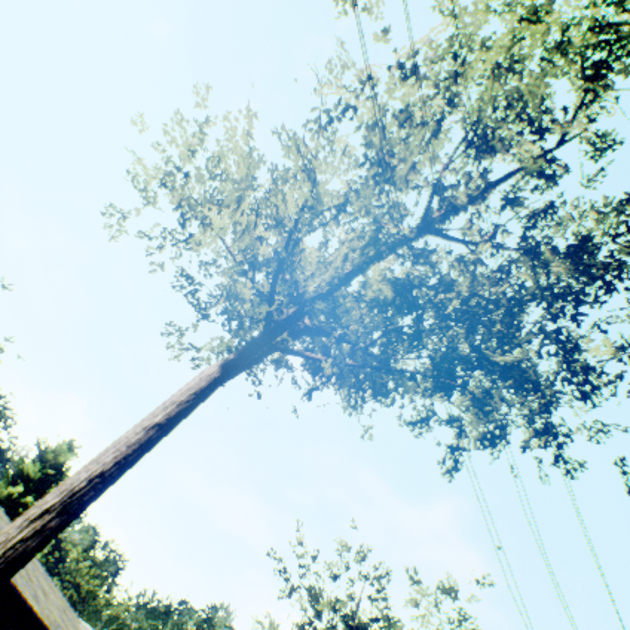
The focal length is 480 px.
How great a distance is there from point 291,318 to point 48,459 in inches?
2499

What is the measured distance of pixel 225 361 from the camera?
10.2 meters

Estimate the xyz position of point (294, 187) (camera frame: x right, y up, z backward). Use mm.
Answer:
(-502, 2839, -10667)

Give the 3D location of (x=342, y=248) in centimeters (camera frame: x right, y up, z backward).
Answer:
(52, 138, -1003)

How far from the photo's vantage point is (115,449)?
7.93 metres

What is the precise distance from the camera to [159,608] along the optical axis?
71.3m

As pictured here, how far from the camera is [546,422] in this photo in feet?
39.2

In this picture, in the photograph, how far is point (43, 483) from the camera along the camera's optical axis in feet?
197

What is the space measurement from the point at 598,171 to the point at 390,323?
7.22 m

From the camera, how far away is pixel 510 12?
356 inches

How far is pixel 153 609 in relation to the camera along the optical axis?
2658 inches

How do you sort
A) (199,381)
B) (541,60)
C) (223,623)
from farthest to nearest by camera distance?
1. (223,623)
2. (541,60)
3. (199,381)

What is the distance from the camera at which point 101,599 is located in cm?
7519

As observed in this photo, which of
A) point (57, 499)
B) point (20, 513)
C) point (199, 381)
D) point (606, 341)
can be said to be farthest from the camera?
point (20, 513)

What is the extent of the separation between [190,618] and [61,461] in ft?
100

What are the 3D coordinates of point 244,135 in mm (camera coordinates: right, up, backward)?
(-1422, 3495, -9249)

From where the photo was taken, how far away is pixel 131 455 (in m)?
8.02

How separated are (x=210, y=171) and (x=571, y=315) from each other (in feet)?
47.7

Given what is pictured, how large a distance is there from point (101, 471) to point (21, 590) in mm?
14764

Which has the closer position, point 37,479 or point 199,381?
point 199,381

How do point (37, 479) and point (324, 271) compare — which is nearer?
point (324, 271)

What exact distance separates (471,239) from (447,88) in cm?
624
